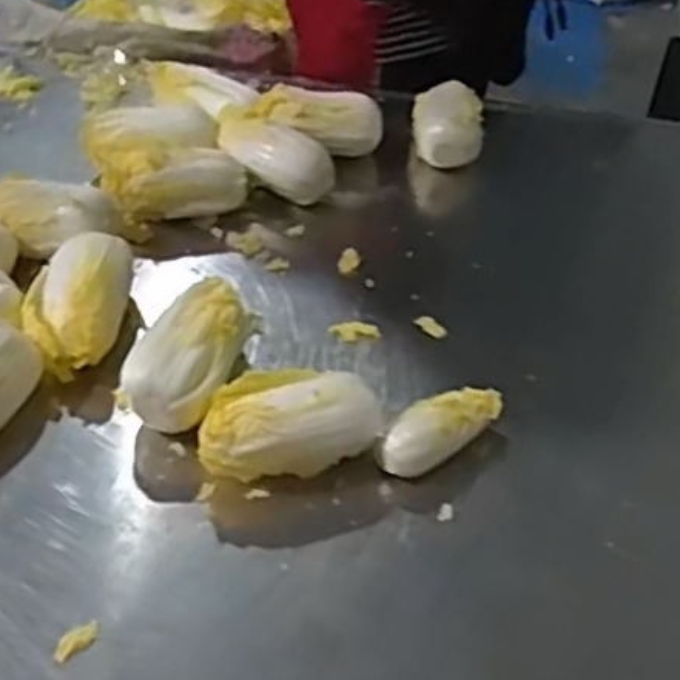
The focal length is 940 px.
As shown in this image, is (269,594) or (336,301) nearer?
(269,594)

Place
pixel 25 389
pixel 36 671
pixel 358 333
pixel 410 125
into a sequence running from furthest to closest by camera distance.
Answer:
pixel 410 125 → pixel 358 333 → pixel 25 389 → pixel 36 671

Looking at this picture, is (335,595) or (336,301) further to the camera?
(336,301)

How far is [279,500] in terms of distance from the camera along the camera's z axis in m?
0.74

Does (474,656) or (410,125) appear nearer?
(474,656)

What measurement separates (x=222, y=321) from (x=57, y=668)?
299 mm

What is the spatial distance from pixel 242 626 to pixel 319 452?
146 mm

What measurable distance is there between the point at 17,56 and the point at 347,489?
78.8 cm

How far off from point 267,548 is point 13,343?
0.27 metres

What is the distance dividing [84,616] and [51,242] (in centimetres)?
38.9

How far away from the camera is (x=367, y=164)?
1071mm

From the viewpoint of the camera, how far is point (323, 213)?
1.00 metres

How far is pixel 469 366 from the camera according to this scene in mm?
864

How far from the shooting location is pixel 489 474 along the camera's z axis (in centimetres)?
76.3

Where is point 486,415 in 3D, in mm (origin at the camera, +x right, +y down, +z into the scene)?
(122, 63, 773)

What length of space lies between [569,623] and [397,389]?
0.872 feet

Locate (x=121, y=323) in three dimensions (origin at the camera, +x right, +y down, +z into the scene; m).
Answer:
(-0.199, -0.015, 0.865)

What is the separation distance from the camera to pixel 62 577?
0.68m

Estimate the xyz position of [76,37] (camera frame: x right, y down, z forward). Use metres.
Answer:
(-0.327, -0.374, 1.200)

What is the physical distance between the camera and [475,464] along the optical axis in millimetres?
772

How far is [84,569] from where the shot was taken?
679 mm

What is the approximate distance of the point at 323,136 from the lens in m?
1.02

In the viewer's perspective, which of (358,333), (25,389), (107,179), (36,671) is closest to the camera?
(36,671)
